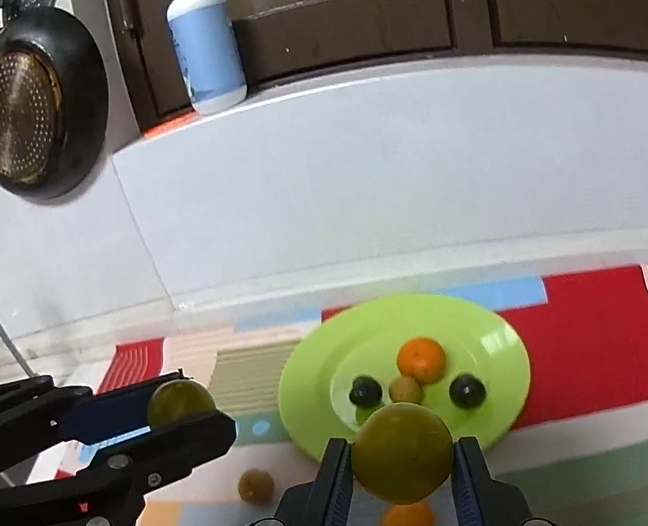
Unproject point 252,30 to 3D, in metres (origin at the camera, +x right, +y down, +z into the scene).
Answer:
(-0.086, -0.252, 0.407)

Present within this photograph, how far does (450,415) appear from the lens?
0.31 meters

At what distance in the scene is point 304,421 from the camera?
332 millimetres

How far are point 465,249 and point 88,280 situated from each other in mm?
465

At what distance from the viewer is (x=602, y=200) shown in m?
0.38

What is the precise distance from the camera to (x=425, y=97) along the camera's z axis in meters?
0.36

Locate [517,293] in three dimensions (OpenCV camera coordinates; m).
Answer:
(0.201, 0.028, 0.410)

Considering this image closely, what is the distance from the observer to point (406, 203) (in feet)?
1.37

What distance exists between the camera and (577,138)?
357 millimetres

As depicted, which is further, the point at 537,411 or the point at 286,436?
the point at 286,436

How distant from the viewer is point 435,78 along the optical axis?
0.35 m

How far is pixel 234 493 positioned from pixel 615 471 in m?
0.30

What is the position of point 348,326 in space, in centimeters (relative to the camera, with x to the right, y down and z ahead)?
(2.4, 6.4, 42.8)

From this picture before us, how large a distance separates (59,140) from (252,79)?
0.21 m

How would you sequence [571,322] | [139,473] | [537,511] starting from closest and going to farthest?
[139,473] < [537,511] < [571,322]

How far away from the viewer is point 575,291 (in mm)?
391

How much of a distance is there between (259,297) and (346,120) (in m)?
0.22

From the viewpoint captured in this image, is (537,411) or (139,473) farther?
(537,411)

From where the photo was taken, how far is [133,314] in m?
0.52

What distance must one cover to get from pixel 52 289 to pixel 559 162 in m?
0.65

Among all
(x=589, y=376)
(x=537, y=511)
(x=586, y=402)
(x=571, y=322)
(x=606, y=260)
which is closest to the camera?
(x=537, y=511)

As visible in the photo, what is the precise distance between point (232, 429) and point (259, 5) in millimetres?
433

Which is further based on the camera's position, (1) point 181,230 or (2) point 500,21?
(1) point 181,230
